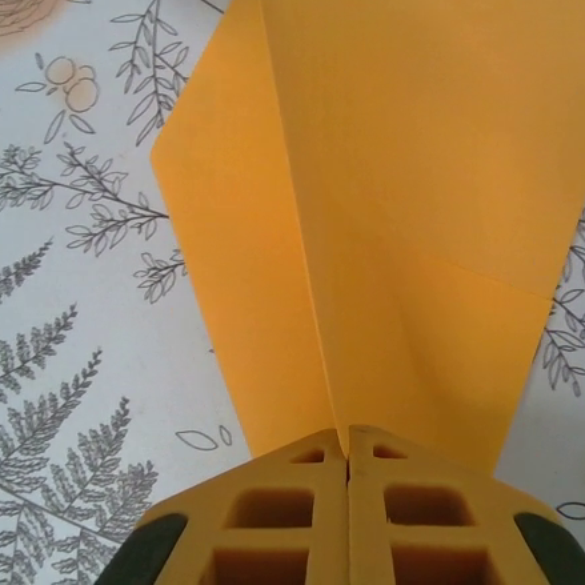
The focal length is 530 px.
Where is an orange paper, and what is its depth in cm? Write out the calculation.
Location: (377, 151)
Endpoints: (178, 105), (571, 236)
Size in the image = √((571 - 178)² + (236 - 105)²) = 414 px
Real size ≈ 9.7 cm
Distance from the camera = focal length × real size / size in the image = 530 × 9.7 / 414 = 12.4 cm
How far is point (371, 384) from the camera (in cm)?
10.6
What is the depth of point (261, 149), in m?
0.123
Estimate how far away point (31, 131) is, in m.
0.134
